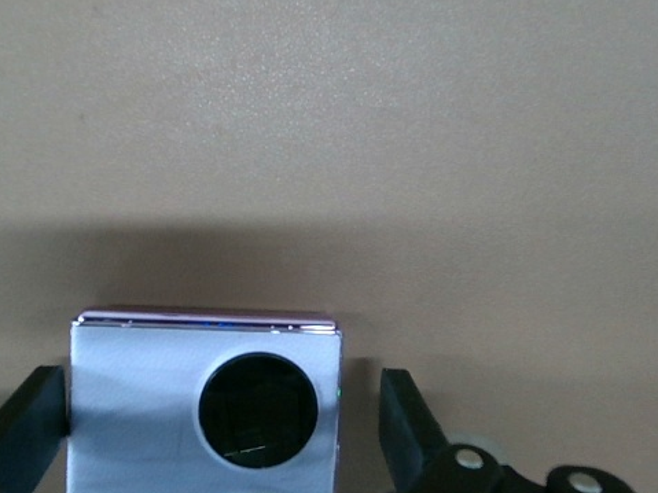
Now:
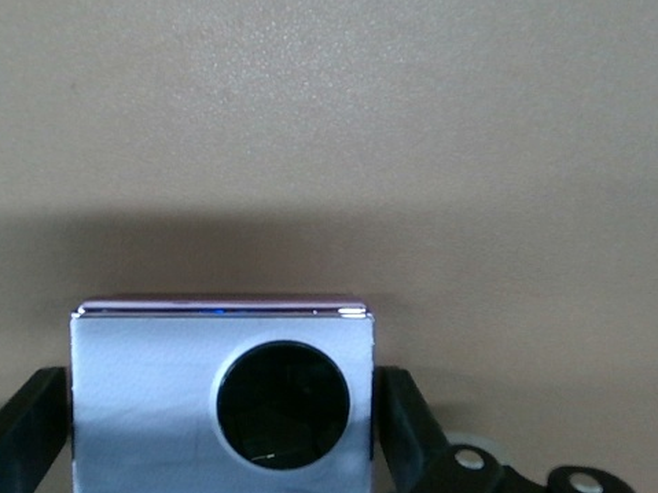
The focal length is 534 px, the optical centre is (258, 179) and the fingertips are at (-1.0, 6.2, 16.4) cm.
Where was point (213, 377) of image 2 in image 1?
[197, 382]
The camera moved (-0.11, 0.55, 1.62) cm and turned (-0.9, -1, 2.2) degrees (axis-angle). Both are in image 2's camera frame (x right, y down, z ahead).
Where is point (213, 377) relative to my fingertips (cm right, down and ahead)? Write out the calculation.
Same point in image 1: (197, 382)
Lens distortion: small
Corrected for the turn = (197, 382) rotated by (0.9, 1, -2.2) degrees = (214, 374)
Disparity in y = 374 − 377 = -3 px, too small to triangulate
Estimated depth ≈ 12.8 cm
Right of the camera = (x − centre x) × depth / focal length = (213 − 258) × 12.8 / 534 = -1.1 cm
Down from the camera = (y − centre y) × depth / focal length = (377 − 179) × 12.8 / 534 = 4.7 cm
Offset = (right, down, depth) − fingertips = (-1.1, 4.7, 12.8) − (-1.0, 6.2, 16.4) = (-0.1, -1.5, -3.6) cm
Would closing now pinch that exact spot? maybe
